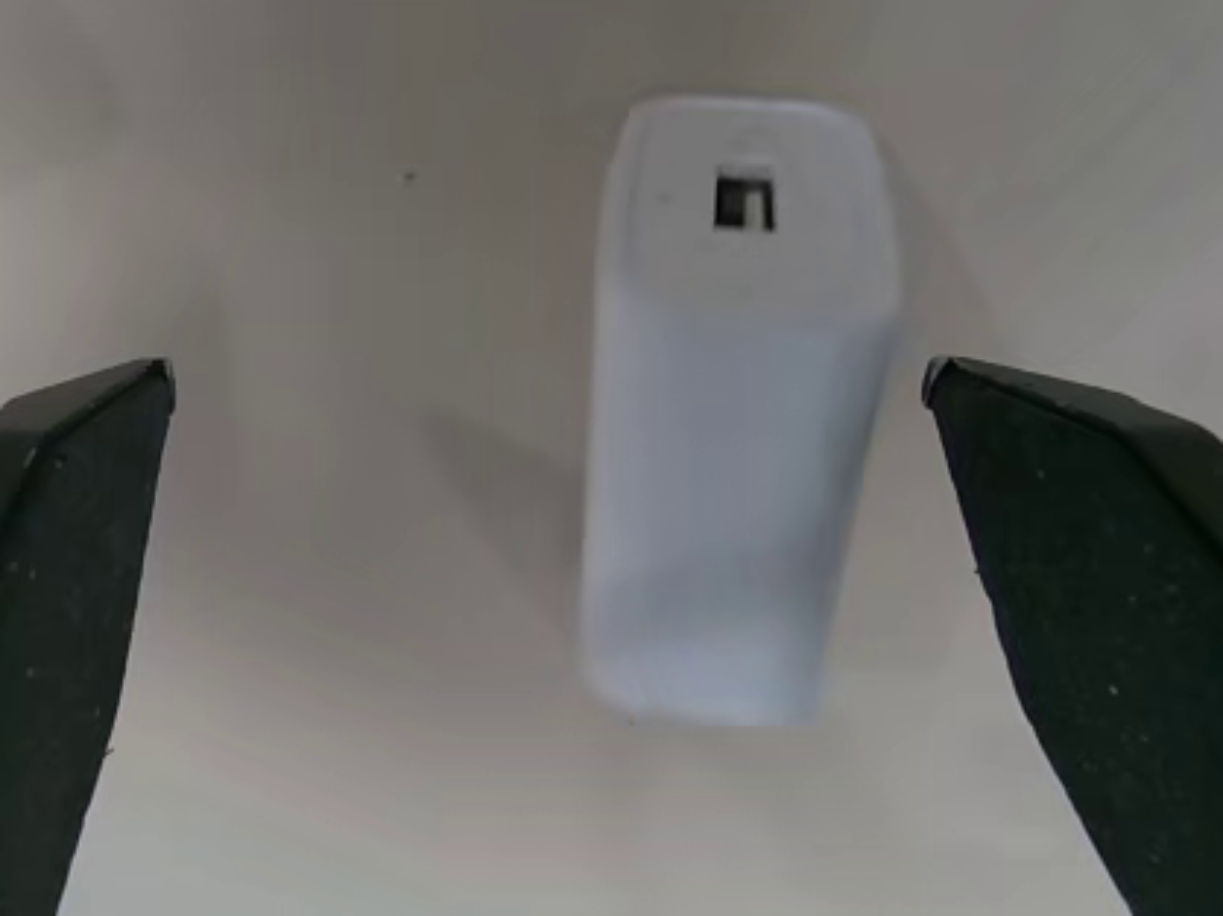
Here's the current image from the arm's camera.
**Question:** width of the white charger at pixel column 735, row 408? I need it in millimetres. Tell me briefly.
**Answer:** 24 mm

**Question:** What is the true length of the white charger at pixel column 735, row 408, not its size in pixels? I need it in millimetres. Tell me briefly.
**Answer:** 61 mm, roughly.

